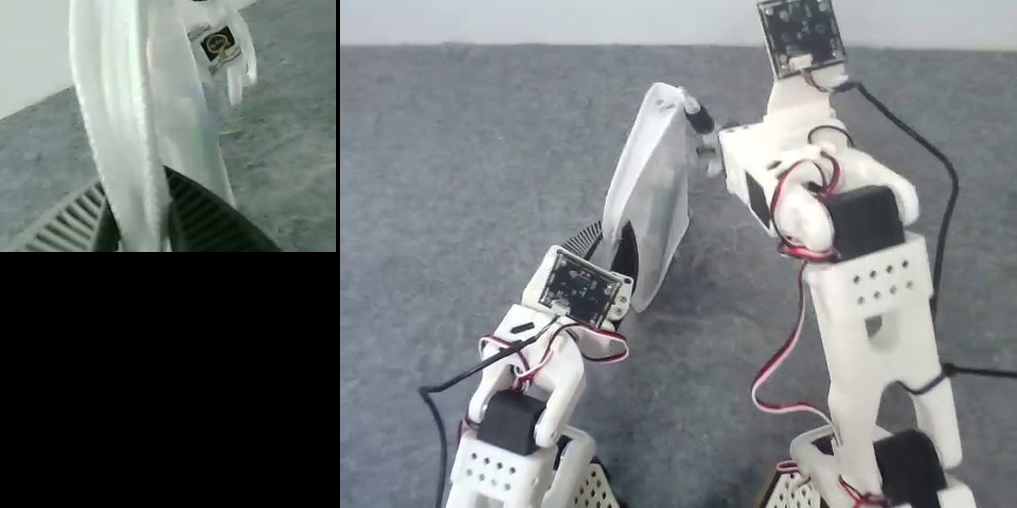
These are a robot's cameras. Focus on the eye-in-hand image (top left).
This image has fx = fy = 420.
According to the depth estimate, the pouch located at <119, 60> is 116 mm from the camera.
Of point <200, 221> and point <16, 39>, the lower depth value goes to point <200, 221>.
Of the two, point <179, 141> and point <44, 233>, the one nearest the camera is point <44, 233>.
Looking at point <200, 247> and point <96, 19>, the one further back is point <96, 19>.
